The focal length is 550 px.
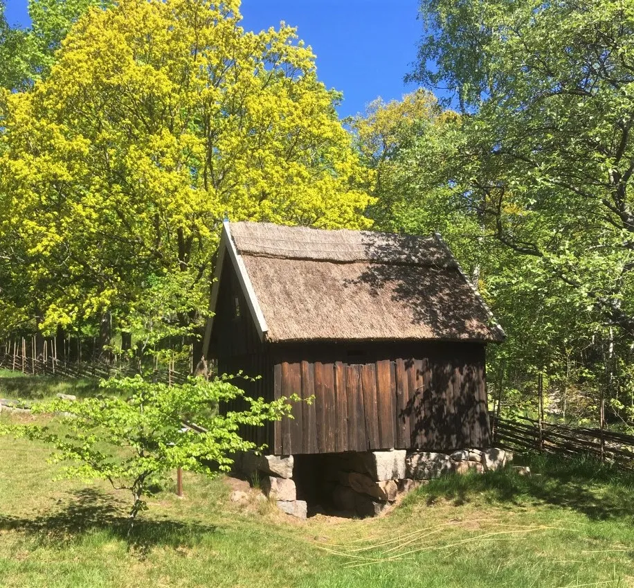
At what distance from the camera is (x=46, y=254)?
53.0 ft

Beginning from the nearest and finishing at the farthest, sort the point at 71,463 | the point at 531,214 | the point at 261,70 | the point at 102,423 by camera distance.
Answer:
the point at 102,423
the point at 71,463
the point at 531,214
the point at 261,70

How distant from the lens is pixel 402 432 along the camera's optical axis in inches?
510

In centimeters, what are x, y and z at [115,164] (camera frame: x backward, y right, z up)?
(-1753, -641, 413)

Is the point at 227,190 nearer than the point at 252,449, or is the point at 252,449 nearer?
the point at 252,449

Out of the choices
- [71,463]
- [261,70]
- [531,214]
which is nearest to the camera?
[71,463]

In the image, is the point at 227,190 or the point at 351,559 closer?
the point at 351,559

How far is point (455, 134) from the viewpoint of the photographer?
1323cm

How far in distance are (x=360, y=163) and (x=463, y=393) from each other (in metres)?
16.8

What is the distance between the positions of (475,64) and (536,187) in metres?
14.6

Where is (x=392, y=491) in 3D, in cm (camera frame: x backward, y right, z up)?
(-1265, 173, -454)

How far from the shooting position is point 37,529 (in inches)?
333

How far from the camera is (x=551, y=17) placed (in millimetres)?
11461

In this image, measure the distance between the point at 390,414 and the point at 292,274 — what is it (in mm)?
4020

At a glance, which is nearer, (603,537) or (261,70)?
(603,537)

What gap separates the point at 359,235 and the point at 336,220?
11.6 feet

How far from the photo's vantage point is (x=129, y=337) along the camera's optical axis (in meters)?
32.1

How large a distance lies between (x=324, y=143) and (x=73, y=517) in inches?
595

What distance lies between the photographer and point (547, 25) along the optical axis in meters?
11.4

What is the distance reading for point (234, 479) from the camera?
1288cm

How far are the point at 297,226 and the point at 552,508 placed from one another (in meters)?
8.59

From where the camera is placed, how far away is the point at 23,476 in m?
11.8

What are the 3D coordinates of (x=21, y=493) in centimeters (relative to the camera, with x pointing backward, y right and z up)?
(-1056, -567, -383)
